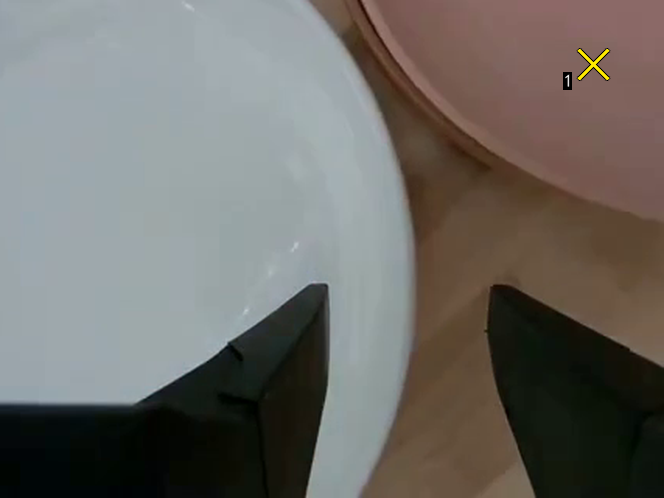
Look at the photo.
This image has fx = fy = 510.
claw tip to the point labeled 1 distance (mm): 98
